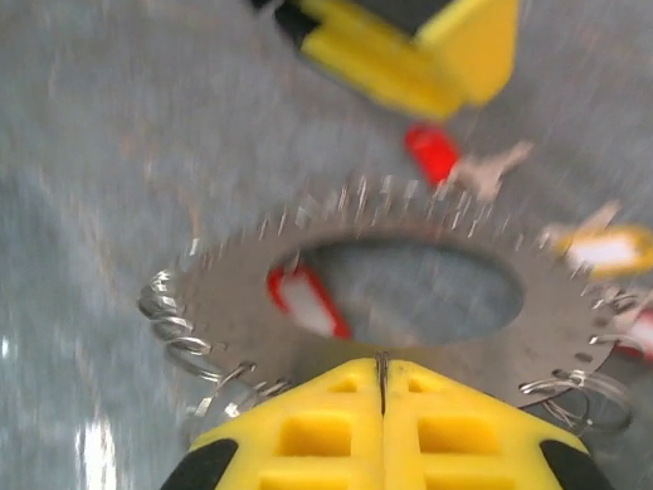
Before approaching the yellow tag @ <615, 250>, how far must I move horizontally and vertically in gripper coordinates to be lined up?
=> right 10.2 cm; down 4.3 cm
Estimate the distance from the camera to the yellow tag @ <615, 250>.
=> 22.0 cm
